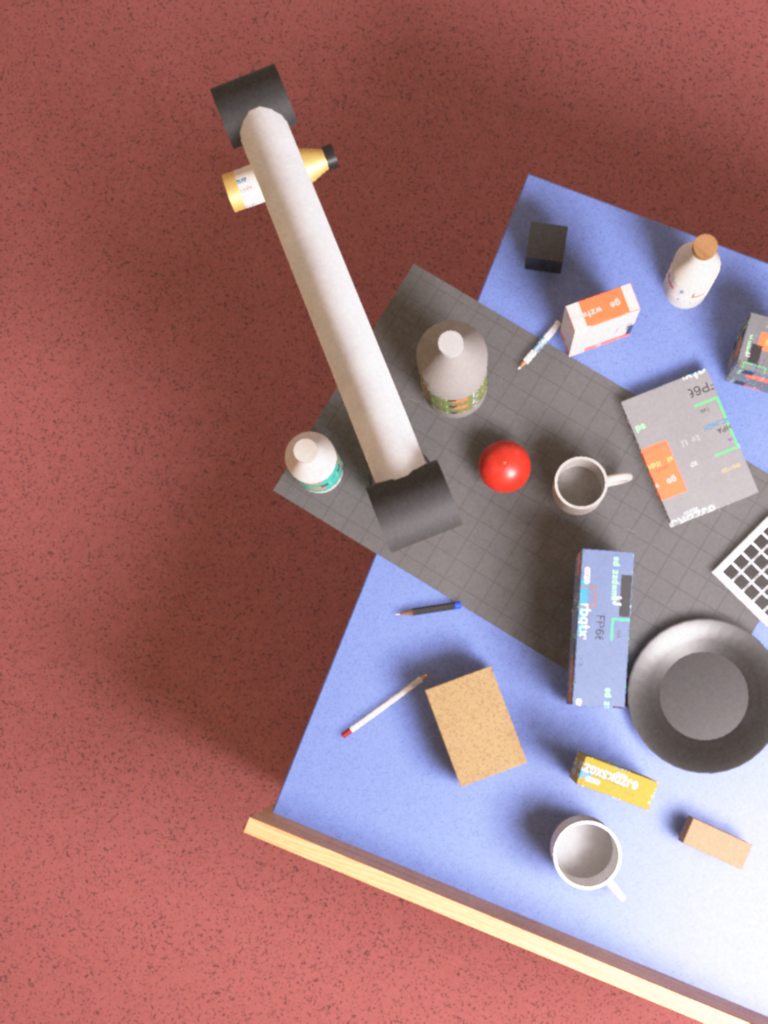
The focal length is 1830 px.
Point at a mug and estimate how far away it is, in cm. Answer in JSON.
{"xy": [587, 854], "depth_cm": 241.9}
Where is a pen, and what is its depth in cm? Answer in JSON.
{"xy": [383, 706], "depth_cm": 244.9}
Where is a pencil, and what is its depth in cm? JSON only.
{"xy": [432, 609], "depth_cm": 245.4}
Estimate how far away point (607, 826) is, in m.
2.425
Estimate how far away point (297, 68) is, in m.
3.171
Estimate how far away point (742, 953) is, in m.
2.400
